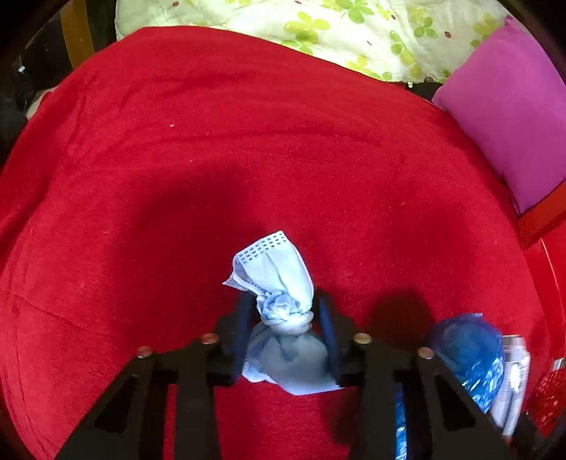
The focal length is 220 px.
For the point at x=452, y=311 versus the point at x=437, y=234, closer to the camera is the point at x=452, y=311.
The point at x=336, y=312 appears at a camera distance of 10cm.
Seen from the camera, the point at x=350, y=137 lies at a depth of 18cm.
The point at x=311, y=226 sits 14cm from the camera.
